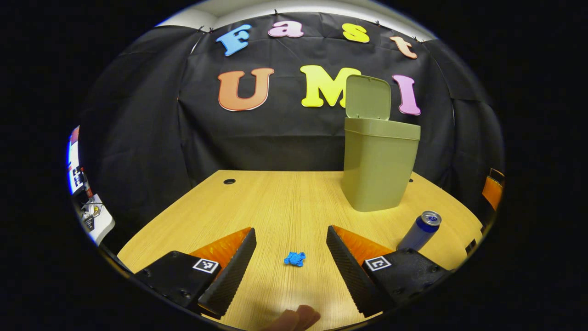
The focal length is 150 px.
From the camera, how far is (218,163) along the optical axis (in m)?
0.83

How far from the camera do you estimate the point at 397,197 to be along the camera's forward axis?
0.34m

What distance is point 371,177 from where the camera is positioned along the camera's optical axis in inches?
12.51

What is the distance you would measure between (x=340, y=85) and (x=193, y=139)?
961 mm

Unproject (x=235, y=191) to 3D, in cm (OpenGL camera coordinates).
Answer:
(-20.0, -9.5, -48.4)

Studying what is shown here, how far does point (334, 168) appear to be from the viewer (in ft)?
2.81

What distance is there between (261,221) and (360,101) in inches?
21.64

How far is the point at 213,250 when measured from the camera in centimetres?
8.4

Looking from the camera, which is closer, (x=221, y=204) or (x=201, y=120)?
(x=221, y=204)

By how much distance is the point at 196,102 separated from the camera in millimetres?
696

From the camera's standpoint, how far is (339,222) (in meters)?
0.32

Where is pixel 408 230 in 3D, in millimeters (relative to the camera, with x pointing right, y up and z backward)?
(288, -176, -250)

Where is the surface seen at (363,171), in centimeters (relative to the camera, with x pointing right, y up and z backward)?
(17.0, -1.1, -32.3)

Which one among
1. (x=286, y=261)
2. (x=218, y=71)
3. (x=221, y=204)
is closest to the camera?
(x=286, y=261)

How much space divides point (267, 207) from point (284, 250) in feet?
0.56

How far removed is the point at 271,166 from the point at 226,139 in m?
0.32

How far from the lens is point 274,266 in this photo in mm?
198

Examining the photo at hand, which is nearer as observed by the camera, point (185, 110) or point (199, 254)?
point (199, 254)

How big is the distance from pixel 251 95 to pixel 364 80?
0.60 metres

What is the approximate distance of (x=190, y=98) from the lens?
67.9 centimetres

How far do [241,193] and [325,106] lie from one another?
653 millimetres

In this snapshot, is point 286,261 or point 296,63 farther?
point 296,63

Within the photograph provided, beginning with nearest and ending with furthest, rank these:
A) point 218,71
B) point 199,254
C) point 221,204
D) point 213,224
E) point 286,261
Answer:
1. point 199,254
2. point 286,261
3. point 213,224
4. point 221,204
5. point 218,71
